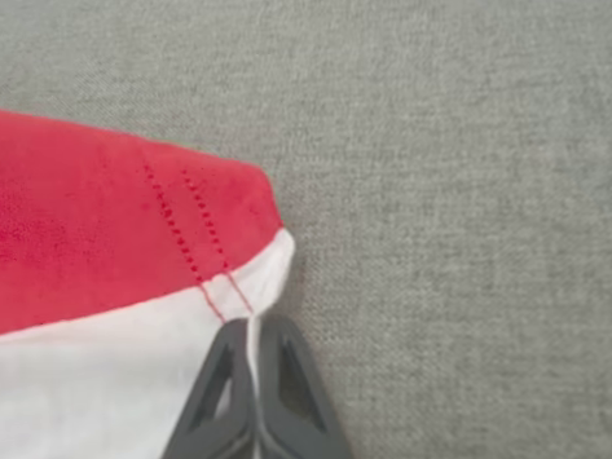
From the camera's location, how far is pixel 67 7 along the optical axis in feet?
0.758

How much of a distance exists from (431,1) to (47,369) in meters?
0.131

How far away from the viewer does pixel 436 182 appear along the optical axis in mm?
123

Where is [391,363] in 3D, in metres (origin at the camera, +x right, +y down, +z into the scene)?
(0.013, 0.021, 0.097)

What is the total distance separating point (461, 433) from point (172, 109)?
111 mm

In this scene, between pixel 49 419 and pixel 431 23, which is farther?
pixel 431 23

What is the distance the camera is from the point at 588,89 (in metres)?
0.133

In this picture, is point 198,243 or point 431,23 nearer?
point 198,243

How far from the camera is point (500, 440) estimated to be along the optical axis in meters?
0.086

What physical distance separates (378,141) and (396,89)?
0.70 inches

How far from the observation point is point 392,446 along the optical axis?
3.46 inches

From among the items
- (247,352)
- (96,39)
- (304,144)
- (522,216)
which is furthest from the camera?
(96,39)

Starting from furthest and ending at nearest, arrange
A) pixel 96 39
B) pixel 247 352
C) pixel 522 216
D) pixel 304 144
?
pixel 96 39
pixel 304 144
pixel 522 216
pixel 247 352

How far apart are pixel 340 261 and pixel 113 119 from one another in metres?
0.083

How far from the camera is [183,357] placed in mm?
97

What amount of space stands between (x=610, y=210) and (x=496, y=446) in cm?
4.8

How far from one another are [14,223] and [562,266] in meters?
0.095

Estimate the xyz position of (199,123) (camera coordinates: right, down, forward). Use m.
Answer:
(-0.025, -0.025, 0.155)

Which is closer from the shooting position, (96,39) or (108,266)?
(108,266)

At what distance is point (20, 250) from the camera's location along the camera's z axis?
11.4cm

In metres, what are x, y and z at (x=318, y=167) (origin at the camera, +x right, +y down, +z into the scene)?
(0.003, -0.012, 0.134)

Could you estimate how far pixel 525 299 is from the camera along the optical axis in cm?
10.1

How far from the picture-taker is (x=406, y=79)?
0.489 ft
